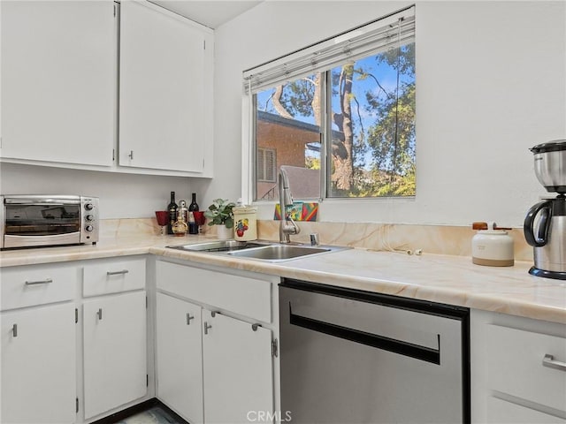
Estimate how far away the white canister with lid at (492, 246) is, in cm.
124.4
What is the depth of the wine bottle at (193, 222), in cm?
266.6
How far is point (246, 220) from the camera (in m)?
2.217
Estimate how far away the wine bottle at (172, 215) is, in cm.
263.9
